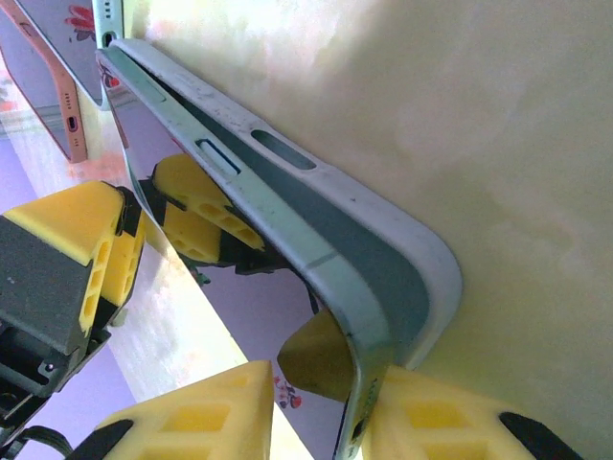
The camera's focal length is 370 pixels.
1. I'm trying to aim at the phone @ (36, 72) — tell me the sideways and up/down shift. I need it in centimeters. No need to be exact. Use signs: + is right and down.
-18, -6
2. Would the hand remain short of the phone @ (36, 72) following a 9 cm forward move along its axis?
Yes
